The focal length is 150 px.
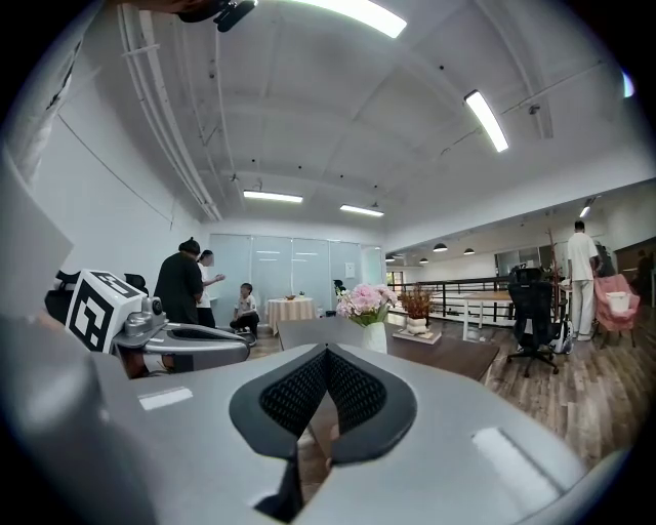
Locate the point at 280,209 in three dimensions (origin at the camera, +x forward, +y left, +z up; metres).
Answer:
(4.036, 1.340, 1.570)

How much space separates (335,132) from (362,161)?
0.948 metres

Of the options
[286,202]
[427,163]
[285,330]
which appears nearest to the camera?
[285,330]

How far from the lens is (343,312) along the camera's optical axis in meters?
0.408

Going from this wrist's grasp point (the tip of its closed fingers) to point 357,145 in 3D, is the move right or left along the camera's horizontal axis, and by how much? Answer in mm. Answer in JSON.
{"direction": "right", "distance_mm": 558}

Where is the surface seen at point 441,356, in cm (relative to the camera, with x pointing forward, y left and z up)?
(48.6, -44.7, -35.8)

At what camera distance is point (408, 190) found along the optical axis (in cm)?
388.7

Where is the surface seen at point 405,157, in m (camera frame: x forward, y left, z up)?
(2.730, -1.646, 2.347)

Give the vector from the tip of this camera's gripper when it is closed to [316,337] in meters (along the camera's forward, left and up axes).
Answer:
(0.732, 0.065, -0.355)

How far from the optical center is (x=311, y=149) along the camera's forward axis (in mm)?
2622

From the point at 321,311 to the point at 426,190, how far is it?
14.372 ft

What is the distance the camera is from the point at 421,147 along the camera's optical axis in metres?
2.388

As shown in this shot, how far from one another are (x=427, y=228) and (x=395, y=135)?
2.420 m

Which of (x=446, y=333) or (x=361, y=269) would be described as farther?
(x=361, y=269)

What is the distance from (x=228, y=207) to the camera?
351.5cm

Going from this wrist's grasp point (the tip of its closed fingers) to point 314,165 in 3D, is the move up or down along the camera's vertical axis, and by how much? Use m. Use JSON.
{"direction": "up", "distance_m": 2.296}

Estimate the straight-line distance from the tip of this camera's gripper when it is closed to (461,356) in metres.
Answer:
0.693

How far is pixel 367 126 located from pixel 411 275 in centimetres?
512.3

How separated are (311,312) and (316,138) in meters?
3.335

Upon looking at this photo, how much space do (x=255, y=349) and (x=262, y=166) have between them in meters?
3.657

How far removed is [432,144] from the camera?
2.241 m

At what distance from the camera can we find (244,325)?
262.8 cm

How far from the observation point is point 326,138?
239.5 centimetres

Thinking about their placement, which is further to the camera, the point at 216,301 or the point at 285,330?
the point at 216,301

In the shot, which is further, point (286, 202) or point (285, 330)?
point (286, 202)

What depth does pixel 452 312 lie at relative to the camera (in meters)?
3.125

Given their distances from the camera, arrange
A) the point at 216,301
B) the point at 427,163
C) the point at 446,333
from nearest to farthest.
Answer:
the point at 446,333 → the point at 427,163 → the point at 216,301
